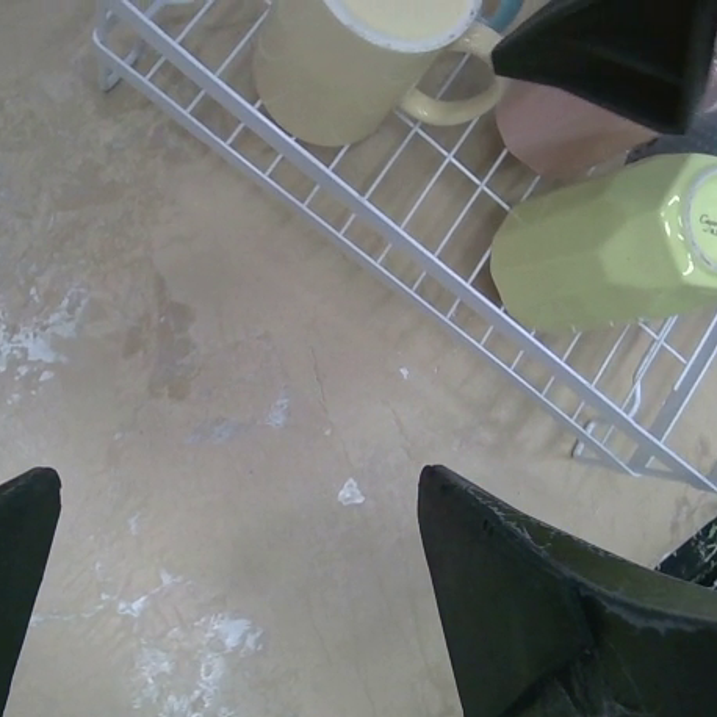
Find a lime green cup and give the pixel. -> 623,237
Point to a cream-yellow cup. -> 349,63
